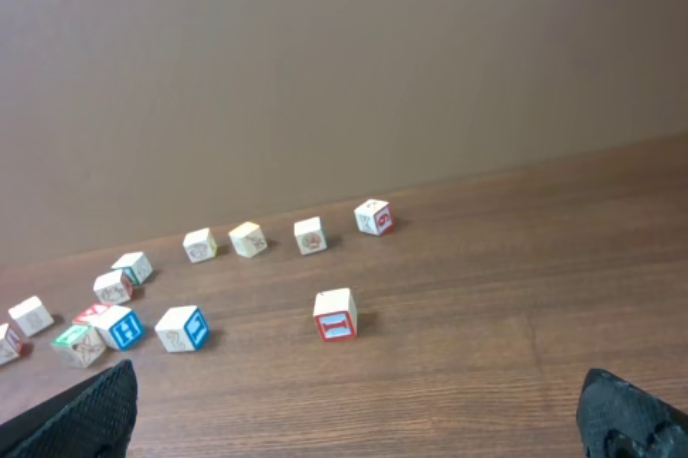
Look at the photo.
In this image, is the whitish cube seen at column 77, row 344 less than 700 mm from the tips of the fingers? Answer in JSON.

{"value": true}

